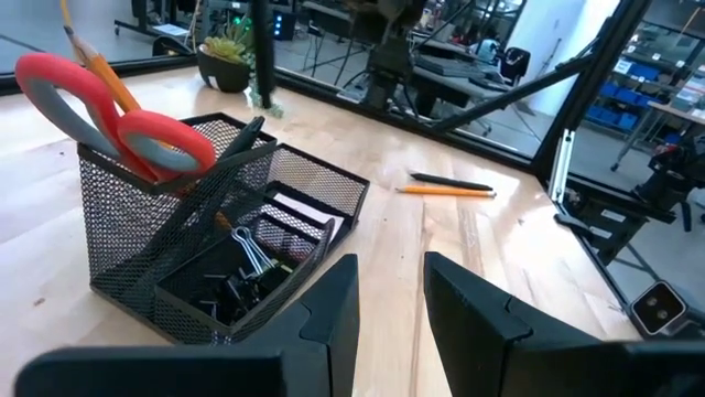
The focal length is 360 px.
**Estimate depth: the point at x=72, y=299.**
207mm

**Of the two, the point at x=247, y=149 and the point at x=582, y=27, which one is farther back?**
The point at x=582, y=27

**Is it the point at x=390, y=376 or the point at x=365, y=133 that's closer to the camera?**
The point at x=390, y=376

**What's the distance from my viewpoint to the point at x=6, y=265?**
213mm

**Along the viewing direction, how far away is the point at x=370, y=288?**
290mm

